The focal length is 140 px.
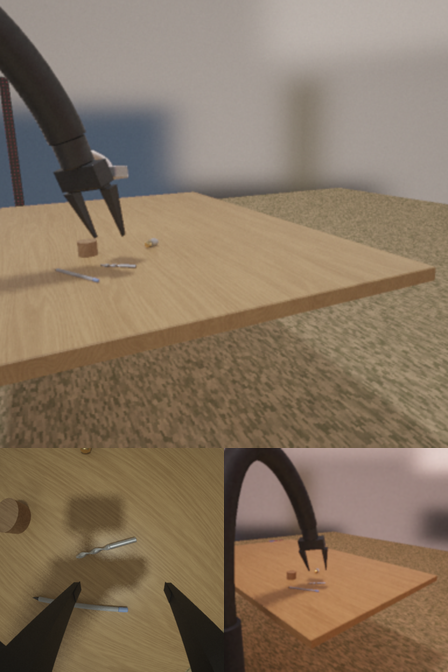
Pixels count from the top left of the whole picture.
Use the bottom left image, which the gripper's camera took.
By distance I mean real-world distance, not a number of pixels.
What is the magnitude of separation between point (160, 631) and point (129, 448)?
0.30 metres

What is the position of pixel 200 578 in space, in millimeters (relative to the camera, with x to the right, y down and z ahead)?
(144, 30, 195)

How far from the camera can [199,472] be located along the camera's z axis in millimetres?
176

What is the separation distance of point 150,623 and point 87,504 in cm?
19.7

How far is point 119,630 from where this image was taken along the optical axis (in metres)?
0.20

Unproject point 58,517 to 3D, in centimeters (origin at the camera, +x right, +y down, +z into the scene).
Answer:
(-7.1, -5.7, 17.2)

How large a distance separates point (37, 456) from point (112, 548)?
0.633 feet

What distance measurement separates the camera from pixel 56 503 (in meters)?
0.17

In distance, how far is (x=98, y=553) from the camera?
0.18 metres

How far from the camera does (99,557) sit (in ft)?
0.60

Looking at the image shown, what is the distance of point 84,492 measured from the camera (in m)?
0.17

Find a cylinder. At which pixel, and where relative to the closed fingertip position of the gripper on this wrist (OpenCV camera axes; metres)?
[11,516], offset (-0.131, -0.073, 0.024)

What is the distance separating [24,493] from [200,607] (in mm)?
340

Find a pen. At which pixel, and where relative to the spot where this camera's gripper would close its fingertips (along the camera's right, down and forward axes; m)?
(87,605), offset (-0.041, 0.040, 0.070)

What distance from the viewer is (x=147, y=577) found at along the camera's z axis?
189 millimetres

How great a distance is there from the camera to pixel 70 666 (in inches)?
7.82
